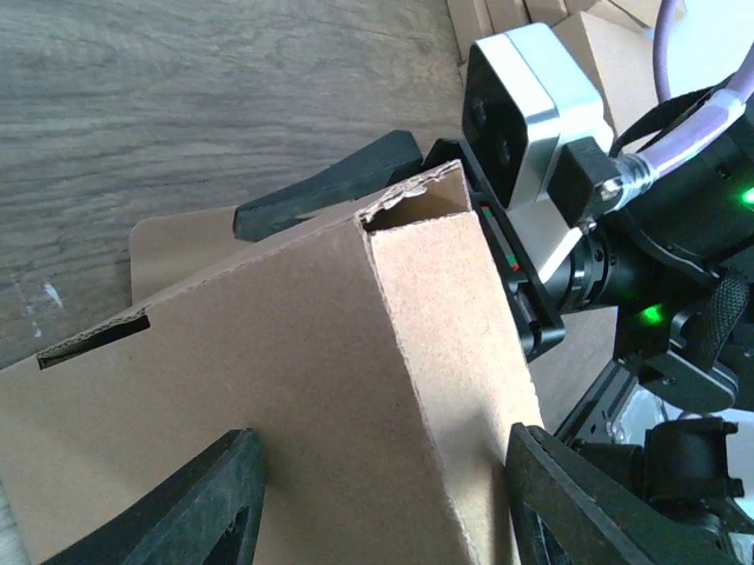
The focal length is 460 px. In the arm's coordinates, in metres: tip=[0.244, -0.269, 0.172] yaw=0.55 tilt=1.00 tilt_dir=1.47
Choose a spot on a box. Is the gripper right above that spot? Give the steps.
Box: at (355, 338)
Going straight down, the gripper lands at: (384, 454)
Gap right in the picture ≈ -0.021 m
Gap up in the picture ≈ 0.020 m
Picture right, in the arm's axes = (cos(yaw), sin(yaw)) = (cos(0.55), sin(0.55)) = (0.853, 0.523)
Picture up, in the arm's axes = (-sin(yaw), cos(yaw)) = (-0.523, 0.853)
Move = gap right × picture right + gap up × picture up = -0.021 × (0.853, 0.523) + 0.020 × (-0.523, 0.853) = (-0.028, 0.006) m
Goal = tip + move = (0.244, -0.269) + (-0.028, 0.006) = (0.216, -0.263) m
Length of the move = √((-0.028)² + 0.006²) = 0.029 m
Lined up (within 0.02 m)? 0.029 ≥ 0.02, so no
